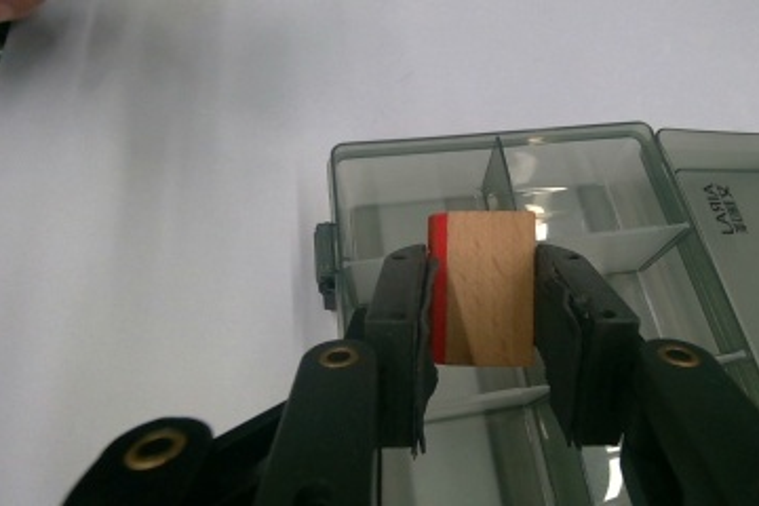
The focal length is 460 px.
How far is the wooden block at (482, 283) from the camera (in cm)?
9.0
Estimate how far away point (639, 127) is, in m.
0.187
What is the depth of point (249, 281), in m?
0.189
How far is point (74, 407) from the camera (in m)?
0.164
